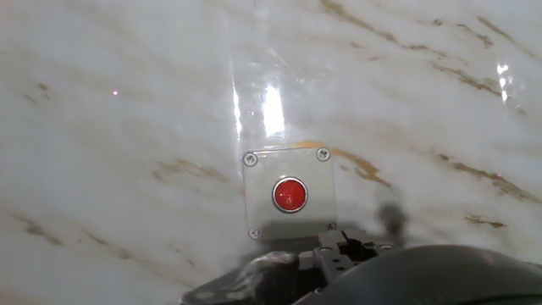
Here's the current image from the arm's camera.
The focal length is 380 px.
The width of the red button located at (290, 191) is 2.6 cm.
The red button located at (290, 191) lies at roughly 30.4 cm from the camera.
